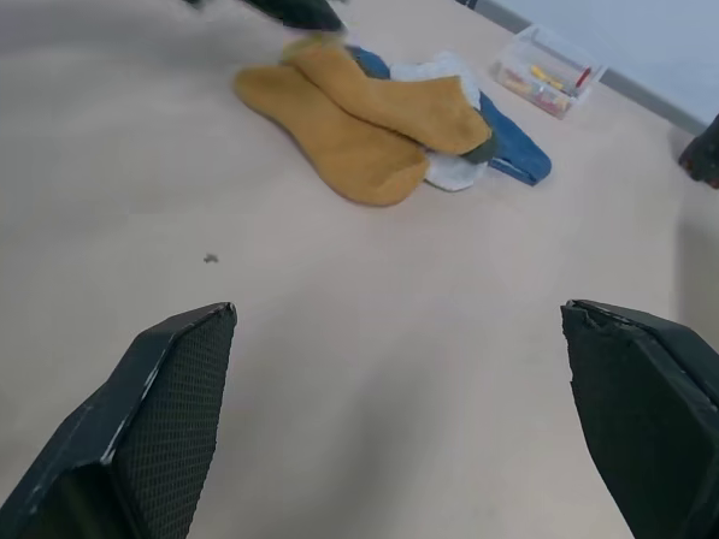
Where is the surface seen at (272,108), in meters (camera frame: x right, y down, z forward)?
(-0.062, -0.115, 0.341)

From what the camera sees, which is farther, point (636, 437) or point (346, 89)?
point (346, 89)

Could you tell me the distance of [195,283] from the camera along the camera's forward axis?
0.231 meters

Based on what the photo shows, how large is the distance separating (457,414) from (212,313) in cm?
16.5

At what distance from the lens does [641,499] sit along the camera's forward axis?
70 mm

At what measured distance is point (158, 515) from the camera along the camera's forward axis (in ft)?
0.207

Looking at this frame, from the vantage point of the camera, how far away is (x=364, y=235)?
0.972ft

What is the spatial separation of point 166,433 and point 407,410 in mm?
167

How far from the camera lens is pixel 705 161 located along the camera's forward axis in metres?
0.501

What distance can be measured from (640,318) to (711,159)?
0.541m

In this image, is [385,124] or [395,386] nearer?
[395,386]

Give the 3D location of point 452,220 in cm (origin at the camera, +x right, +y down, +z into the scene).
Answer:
(6.5, -3.4, 33.5)

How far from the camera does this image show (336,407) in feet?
0.689

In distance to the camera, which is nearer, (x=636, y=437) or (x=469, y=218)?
(x=636, y=437)

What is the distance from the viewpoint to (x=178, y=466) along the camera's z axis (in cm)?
7.0

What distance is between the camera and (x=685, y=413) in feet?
0.200

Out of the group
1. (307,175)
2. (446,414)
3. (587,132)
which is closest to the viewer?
(446,414)

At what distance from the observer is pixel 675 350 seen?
0.223ft

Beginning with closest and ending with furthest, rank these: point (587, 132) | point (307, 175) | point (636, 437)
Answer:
point (636, 437), point (307, 175), point (587, 132)

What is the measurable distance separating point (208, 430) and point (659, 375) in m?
0.073

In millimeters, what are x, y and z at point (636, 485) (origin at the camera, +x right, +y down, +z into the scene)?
(42, 33, 72)

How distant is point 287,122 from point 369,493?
25.0cm

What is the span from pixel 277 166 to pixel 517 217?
0.182m
